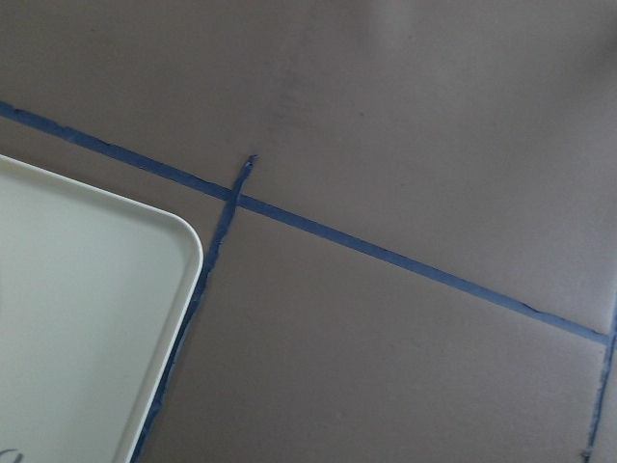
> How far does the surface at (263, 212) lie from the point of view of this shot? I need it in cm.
I'd say 36.3 cm.
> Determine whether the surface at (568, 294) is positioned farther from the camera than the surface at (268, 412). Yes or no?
Yes.
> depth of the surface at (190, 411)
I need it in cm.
Depth: 33.2 cm.
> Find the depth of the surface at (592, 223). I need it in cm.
The camera is 45.8 cm from the surface at (592, 223).
